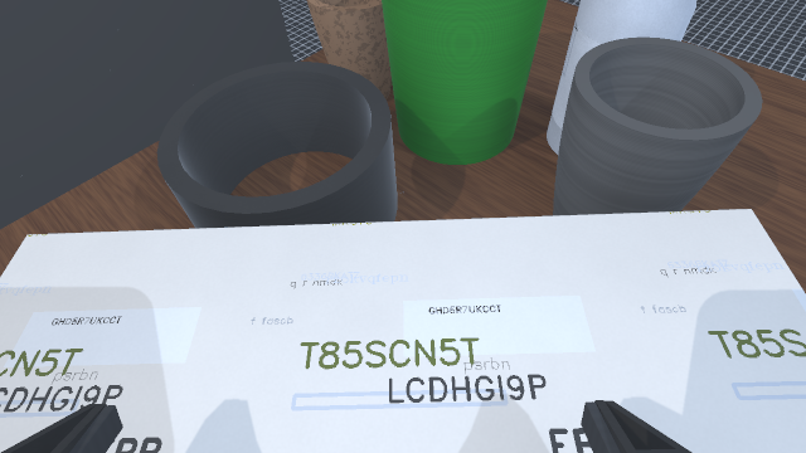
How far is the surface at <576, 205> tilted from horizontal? around 83°
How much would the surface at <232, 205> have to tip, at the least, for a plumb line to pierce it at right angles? around 1°
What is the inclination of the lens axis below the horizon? around 51°
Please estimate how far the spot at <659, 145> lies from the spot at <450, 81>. around 8.7 centimeters
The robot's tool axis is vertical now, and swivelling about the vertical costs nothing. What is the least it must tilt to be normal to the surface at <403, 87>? around 87°
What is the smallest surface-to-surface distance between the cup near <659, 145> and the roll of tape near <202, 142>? around 6.4 centimeters
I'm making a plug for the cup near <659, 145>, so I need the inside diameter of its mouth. around 4.7 centimeters
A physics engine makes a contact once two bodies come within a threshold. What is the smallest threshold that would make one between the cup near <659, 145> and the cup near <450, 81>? around 2.9 centimeters
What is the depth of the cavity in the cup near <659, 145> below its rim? around 6.3 centimeters
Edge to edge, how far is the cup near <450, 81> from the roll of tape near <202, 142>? around 1.5 centimeters
